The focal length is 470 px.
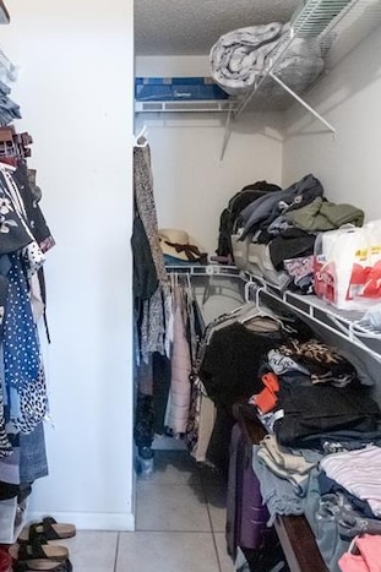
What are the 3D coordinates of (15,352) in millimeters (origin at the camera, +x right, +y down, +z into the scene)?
(-470, 175, 1201)

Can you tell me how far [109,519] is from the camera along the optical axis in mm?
2119

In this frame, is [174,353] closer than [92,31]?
No

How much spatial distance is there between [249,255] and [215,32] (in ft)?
3.83

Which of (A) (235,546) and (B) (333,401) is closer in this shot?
(B) (333,401)

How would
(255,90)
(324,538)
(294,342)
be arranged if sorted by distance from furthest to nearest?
1. (255,90)
2. (294,342)
3. (324,538)

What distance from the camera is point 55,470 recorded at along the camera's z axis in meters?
2.10

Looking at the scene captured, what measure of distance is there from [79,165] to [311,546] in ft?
5.26

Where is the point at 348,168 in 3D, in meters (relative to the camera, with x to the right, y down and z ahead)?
(0.59, -0.45, 1.89)

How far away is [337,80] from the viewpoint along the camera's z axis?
2.00 m

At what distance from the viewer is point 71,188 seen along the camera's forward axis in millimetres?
1996

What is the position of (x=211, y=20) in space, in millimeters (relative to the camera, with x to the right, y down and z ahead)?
(82, -1246, 2233)

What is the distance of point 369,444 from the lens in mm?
1328

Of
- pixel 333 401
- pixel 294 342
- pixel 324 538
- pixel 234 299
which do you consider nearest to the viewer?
pixel 324 538

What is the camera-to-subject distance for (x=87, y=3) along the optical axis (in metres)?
1.92

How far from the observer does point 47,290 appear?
2033 mm

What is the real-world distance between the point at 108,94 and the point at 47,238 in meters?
0.84

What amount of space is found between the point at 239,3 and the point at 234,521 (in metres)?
2.13

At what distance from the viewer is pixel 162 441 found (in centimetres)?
284

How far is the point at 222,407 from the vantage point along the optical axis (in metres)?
2.09

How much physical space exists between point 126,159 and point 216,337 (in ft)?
2.81

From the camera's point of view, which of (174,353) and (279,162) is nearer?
(174,353)

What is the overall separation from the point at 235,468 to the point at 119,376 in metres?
0.62
